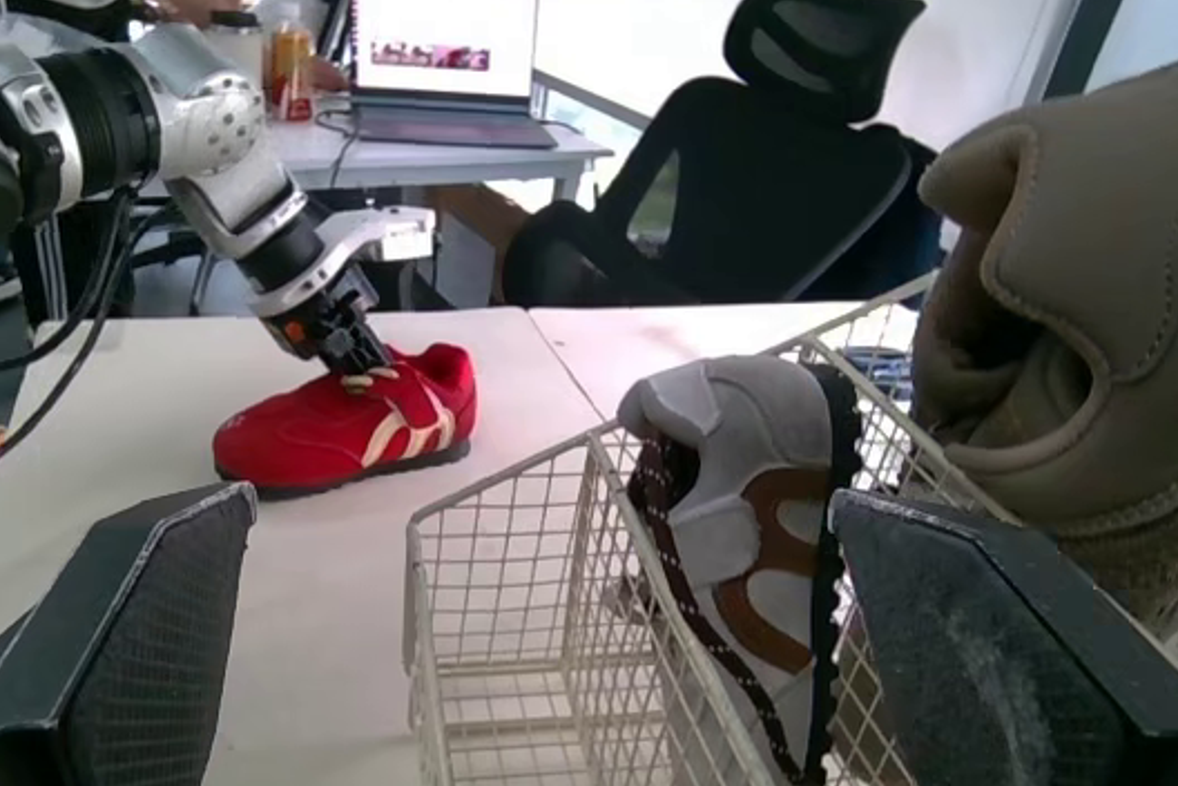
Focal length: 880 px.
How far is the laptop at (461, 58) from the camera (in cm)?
160.2
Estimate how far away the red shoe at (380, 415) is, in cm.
53.3
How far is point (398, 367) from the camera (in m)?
0.525
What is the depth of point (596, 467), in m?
0.316
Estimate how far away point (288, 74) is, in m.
1.503
